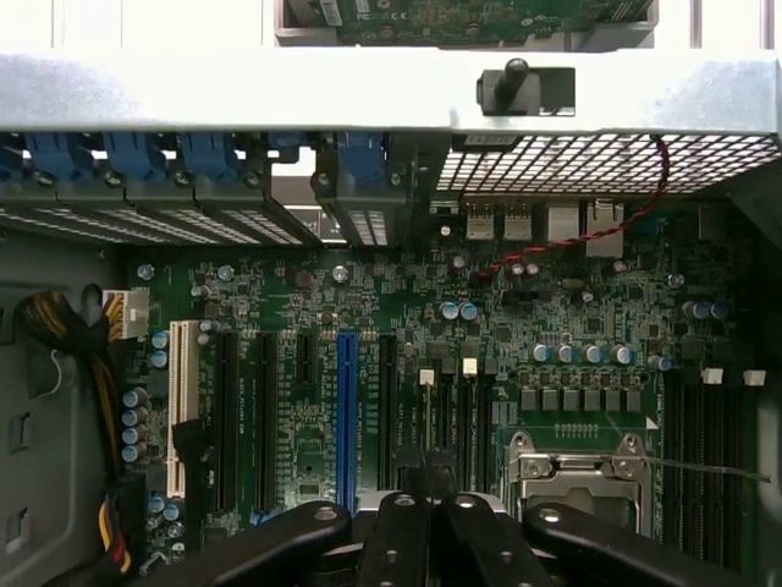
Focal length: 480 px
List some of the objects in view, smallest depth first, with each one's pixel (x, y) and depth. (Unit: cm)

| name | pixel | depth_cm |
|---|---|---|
| blue plastic clip | [361, 154] | 12.5 |
| blue plastic clip | [131, 154] | 12.5 |
| blue plastic clip | [213, 157] | 12.6 |
| blue plastic clip | [60, 155] | 12.6 |
| blue plastic clip | [276, 140] | 13.4 |
| black yellow cable bundle | [48, 318] | 18.0 |
| black expansion slot | [444, 382] | 23.2 |
| white PCI slot | [183, 371] | 23.3 |
| black expansion slot | [387, 344] | 23.6 |
| blue expansion slot | [347, 343] | 23.9 |
| black expansion slot | [714, 398] | 23.9 |
| black expansion slot | [307, 343] | 24.0 |
| black expansion slot | [265, 389] | 24.0 |
| black expansion slot | [673, 426] | 24.0 |
| black expansion slot | [225, 402] | 24.1 |
| black expansion slot | [466, 389] | 24.2 |
| black expansion slot | [484, 462] | 24.2 |
| green computer motherboard | [317, 368] | 24.3 |

